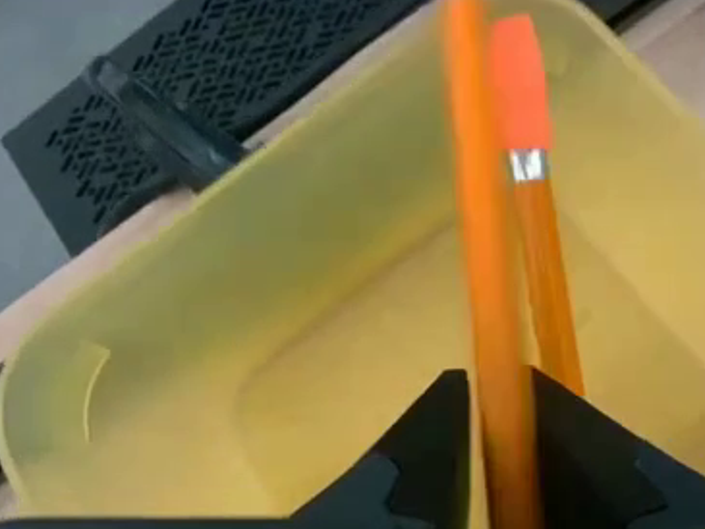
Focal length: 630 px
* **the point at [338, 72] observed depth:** 173 mm.
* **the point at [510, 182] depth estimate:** 101 mm.
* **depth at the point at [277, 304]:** 158 mm.
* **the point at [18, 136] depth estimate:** 567 mm.
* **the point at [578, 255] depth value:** 155 mm.
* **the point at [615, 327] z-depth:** 148 mm.
